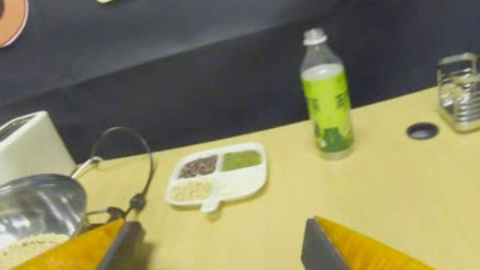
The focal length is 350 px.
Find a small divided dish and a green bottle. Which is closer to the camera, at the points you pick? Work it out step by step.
Small divided dish: at (217, 174), depth ≈ 54.9 cm
Green bottle: at (324, 71), depth ≈ 46.6 cm
Depths: 46.6 < 54.9
Answer: green bottle
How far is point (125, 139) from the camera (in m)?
0.829
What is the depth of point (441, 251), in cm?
25.5
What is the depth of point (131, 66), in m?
0.785
